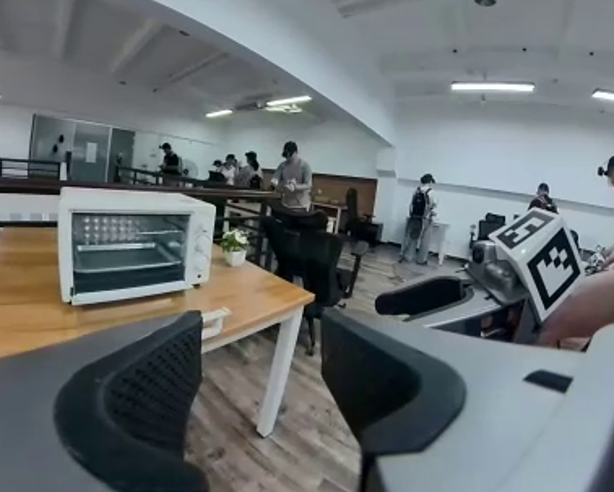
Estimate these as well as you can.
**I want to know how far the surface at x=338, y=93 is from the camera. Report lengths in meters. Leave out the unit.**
2.7

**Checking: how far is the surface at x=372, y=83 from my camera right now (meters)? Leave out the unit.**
3.5

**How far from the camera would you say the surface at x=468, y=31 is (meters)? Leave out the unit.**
2.4

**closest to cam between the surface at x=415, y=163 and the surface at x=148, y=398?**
surface at x=148, y=398

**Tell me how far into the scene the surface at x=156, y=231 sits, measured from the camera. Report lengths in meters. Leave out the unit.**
0.8

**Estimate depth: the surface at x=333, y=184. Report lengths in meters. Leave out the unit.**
5.5

